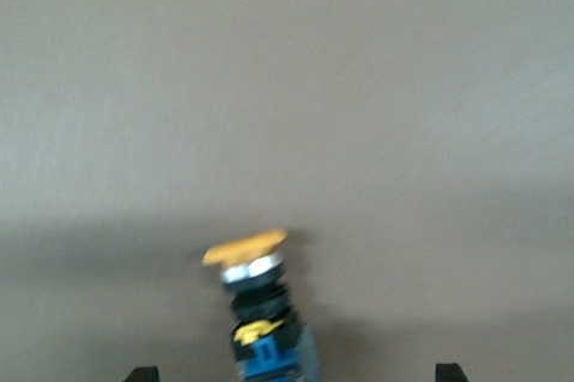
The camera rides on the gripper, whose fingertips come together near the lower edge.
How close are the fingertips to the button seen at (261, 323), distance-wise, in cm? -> 5 centimetres.
